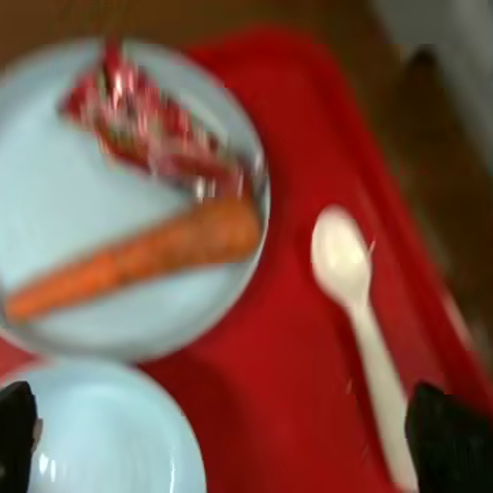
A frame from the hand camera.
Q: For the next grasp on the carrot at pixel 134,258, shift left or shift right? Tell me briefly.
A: My answer: left.
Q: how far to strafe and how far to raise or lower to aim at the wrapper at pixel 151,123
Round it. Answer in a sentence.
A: The offset is 4 centimetres left and 2 centimetres up.
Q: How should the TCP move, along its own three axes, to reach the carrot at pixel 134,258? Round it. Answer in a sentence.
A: In the gripper frame, the offset from the fingertips to the carrot at pixel 134,258 is 5 centimetres left, 3 centimetres down and 13 centimetres forward.
